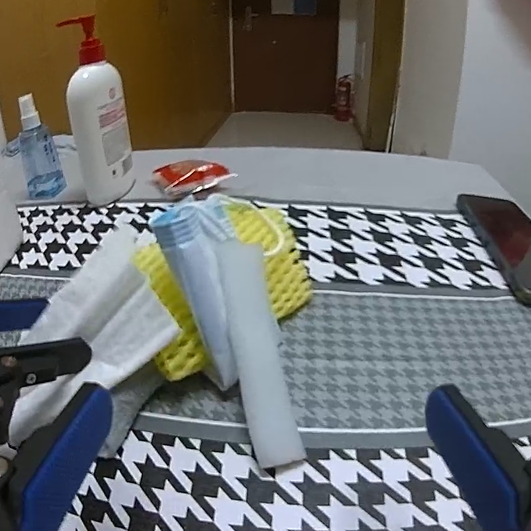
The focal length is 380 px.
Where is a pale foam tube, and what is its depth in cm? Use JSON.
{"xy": [272, 424], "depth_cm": 15.6}
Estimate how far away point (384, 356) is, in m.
0.206
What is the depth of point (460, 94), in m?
1.020
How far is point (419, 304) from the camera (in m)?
0.241
